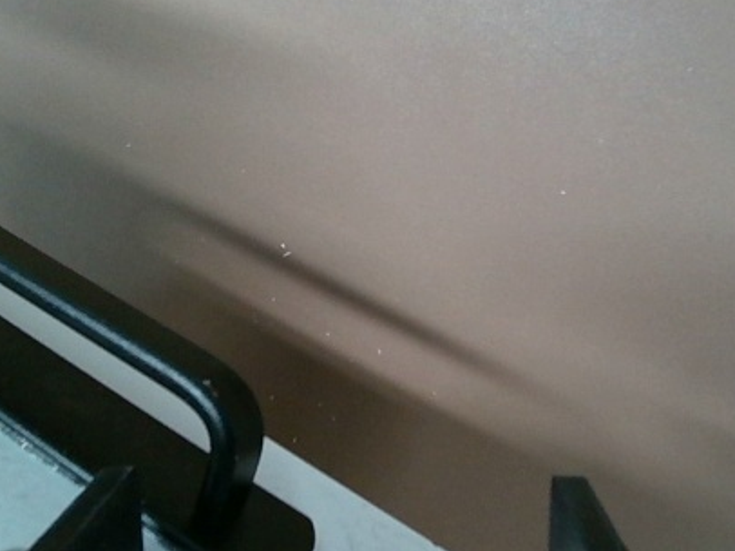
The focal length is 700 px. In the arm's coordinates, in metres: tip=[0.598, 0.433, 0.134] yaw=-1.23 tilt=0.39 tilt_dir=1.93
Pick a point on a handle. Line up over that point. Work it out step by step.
Handle: pixel (31, 285)
Spot straight below the gripper: (490, 343)
Error right in the image ≈ -0.064 m
Error up in the image ≈ 0.050 m
Image right, in the arm's axes = (cos(yaw), sin(yaw)) = (cos(-1.23), sin(-1.23)) = (0.334, -0.942)
Image up, in the arm's axes = (-sin(yaw), cos(yaw)) = (0.942, 0.334)
Move = error right × image right + error up × image up = -0.064 × (0.334, -0.942) + 0.050 × (0.942, 0.334) = (0.026, 0.077) m
Target = tip + move = (0.598, 0.433) + (0.026, 0.077) = (0.624, 0.510) m
Length of the move = √(0.026² + 0.077²) = 0.081 m
Lined up already (within 0.02 m)? 0.081 ≥ 0.02, so no
